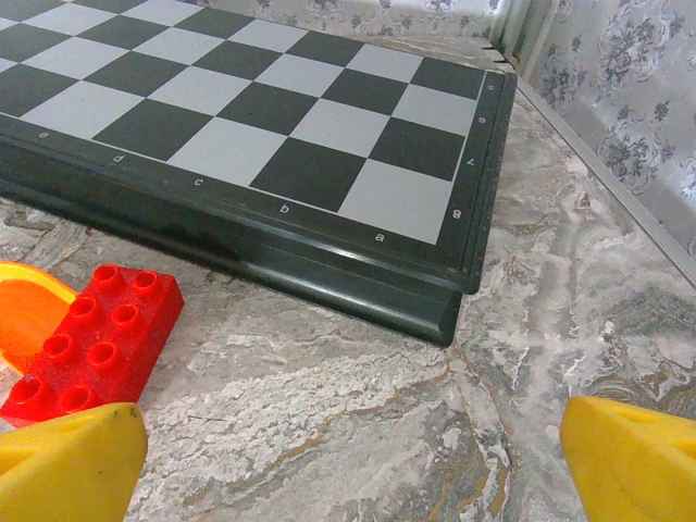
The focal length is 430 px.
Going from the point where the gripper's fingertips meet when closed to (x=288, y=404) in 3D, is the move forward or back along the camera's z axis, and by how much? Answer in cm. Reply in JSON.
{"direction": "forward", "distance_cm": 6.6}

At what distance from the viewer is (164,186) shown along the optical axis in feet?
0.567

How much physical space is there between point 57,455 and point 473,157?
189 mm

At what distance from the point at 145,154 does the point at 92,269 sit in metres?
0.058

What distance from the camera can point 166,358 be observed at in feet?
0.549

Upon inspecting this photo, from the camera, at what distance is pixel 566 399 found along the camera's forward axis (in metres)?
0.169

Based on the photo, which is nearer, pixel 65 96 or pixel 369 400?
pixel 369 400

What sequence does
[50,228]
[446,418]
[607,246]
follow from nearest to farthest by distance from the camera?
[446,418] → [50,228] → [607,246]

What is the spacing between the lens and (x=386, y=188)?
0.596 feet

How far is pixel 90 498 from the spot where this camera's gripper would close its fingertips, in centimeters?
5.2

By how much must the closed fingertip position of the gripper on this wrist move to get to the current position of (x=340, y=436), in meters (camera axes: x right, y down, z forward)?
(-0.004, 0.028, 0.060)

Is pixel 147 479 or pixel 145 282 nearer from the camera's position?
pixel 147 479

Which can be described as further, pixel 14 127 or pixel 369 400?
pixel 14 127

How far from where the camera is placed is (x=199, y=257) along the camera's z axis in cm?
19.4

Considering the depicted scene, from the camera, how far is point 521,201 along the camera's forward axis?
9.75 inches

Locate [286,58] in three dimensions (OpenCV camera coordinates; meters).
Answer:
(-0.038, -0.122, 0.254)

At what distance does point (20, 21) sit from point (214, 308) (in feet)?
0.765

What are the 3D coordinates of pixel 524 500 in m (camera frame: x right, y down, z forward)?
(0.060, 0.082, 0.144)

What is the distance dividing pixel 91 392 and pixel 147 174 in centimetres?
8.9

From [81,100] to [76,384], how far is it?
0.479 feet

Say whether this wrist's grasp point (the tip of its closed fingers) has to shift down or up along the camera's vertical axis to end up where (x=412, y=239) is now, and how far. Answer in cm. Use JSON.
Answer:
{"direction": "up", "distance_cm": 4.4}

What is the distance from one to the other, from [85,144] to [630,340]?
0.259 meters

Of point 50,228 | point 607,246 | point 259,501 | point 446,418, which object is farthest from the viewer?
point 607,246

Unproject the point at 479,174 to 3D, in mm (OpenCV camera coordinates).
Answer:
(59, -40, 194)

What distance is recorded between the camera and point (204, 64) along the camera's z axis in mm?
241

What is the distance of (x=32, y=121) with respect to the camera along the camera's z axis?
0.194m

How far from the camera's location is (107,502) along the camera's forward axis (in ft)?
0.267
